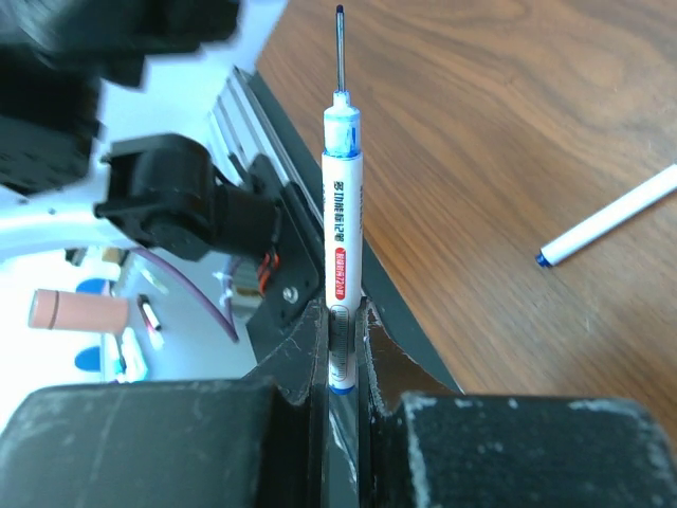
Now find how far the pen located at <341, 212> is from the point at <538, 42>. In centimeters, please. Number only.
21.0

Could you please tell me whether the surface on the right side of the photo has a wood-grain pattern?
Yes, the surface on the right has a brown wood-grain pattern.

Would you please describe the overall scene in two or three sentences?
A dark gripper at the bottom of the view holds a white marker upright, with its long, thin tip pointing up. To the right is a brown wood-grain surface with another white cylindrical item on it. On the left are black mechanical parts and a bright, cluttered background that includes a pinkish cylindrical object.

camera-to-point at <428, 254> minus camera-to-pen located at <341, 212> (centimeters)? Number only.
16.1

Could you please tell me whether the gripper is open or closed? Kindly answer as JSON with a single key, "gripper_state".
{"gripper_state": "closed"}

